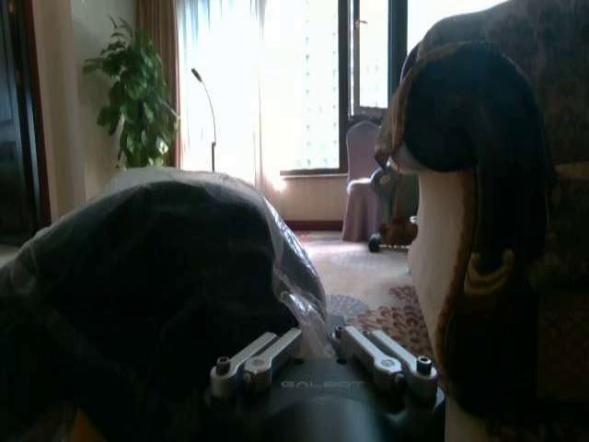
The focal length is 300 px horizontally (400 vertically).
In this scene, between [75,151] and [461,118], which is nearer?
[461,118]

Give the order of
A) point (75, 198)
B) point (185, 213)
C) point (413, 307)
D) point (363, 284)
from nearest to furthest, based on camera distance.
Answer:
point (185, 213)
point (413, 307)
point (363, 284)
point (75, 198)

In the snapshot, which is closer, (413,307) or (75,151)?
(413,307)

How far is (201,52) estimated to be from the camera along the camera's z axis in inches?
139.24

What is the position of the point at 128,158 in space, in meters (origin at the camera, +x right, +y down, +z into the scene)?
(-1.613, -0.496, 2.865)

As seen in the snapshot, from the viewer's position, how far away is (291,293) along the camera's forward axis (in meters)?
0.211

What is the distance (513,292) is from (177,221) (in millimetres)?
720

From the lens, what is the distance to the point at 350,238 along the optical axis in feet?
8.990

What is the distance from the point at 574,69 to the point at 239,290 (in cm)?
136.4

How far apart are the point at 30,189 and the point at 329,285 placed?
3.095m

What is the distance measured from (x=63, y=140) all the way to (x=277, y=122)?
7.093 feet

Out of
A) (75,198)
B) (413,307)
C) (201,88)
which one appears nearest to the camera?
(413,307)

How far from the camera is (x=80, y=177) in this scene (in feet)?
9.647

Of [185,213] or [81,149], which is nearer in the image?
[185,213]

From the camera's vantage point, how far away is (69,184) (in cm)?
297.9

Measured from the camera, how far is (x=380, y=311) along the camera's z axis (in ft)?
4.181

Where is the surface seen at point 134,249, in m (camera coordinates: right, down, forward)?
(-0.114, 0.011, 0.211)

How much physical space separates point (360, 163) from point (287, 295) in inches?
119.44

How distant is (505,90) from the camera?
0.639 m

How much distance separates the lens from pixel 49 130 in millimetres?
2965

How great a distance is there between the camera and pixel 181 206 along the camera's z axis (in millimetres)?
222

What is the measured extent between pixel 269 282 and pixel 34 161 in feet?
12.026

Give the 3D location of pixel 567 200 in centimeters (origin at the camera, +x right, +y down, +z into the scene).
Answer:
(54.5, -4.2, 60.0)
